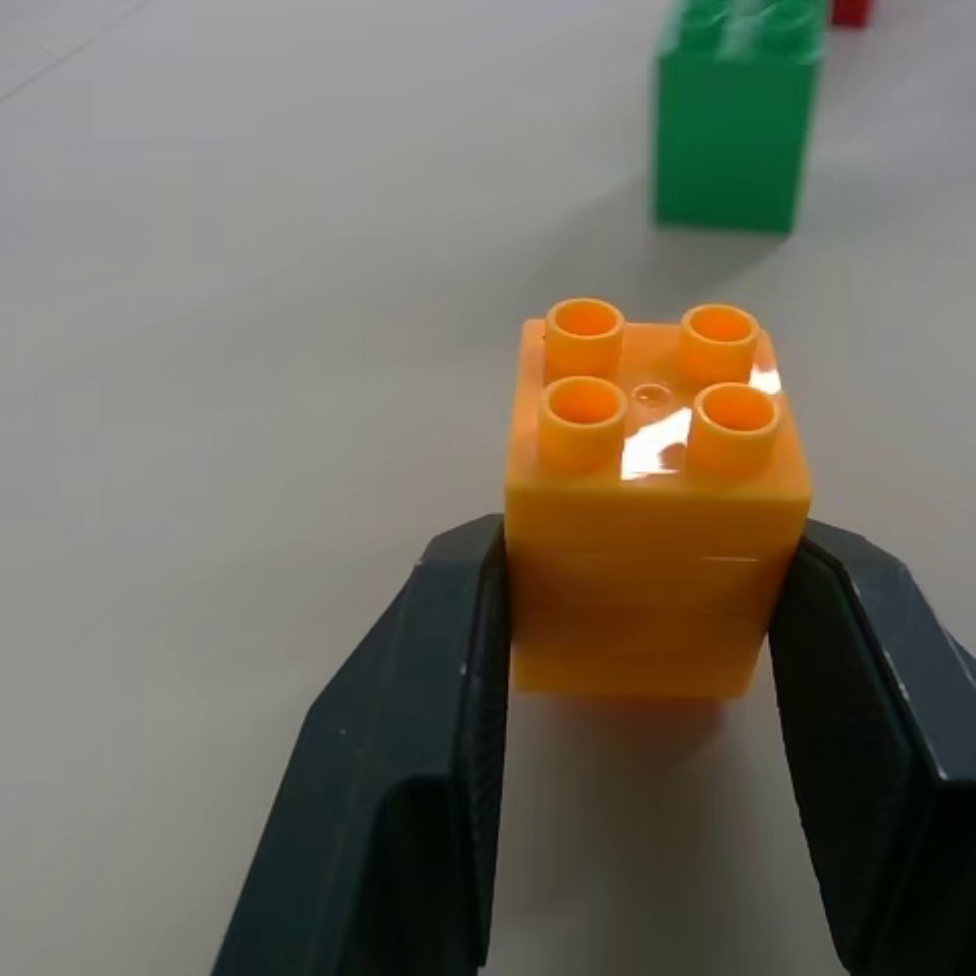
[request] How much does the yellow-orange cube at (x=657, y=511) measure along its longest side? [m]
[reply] 0.047 m
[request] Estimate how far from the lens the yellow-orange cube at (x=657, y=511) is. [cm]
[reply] 8.3 cm
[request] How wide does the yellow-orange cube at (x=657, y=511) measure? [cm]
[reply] 3.1 cm
